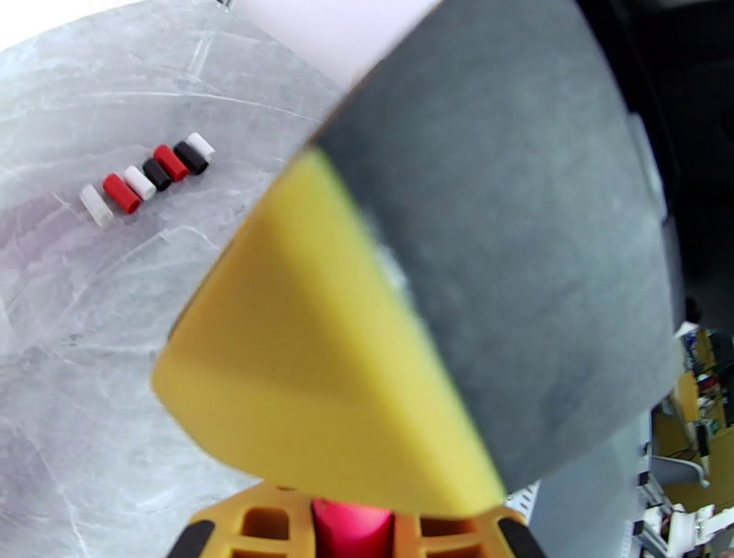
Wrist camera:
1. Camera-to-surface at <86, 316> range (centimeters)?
approximately 21.6 cm
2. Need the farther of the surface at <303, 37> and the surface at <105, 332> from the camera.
the surface at <303, 37>
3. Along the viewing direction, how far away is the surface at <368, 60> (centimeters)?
approximately 54.0 cm
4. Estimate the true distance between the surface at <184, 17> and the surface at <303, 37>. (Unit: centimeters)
approximately 21.1 cm
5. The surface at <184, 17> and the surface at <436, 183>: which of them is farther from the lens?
the surface at <184, 17>
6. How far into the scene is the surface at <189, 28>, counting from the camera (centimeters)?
approximately 41.8 cm
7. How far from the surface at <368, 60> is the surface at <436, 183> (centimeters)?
approximately 63.3 cm
